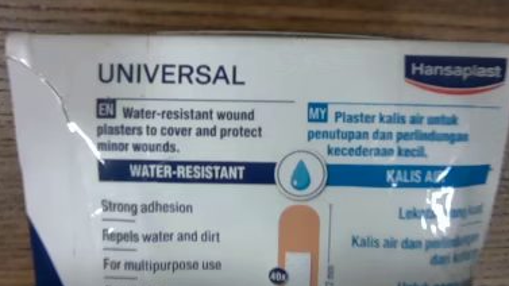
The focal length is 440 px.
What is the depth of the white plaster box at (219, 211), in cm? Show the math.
Actual size ~ 7.5 cm
Edges: (26, 211), (490, 211)
Size in pixels = 490 - 26 = 464 px
Depth = focal length * actual size / size in pixels = 440 * 7.5 / 464 = 7.1 cm
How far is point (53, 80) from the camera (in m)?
0.067
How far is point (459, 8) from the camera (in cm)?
10.5
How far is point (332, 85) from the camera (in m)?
0.067
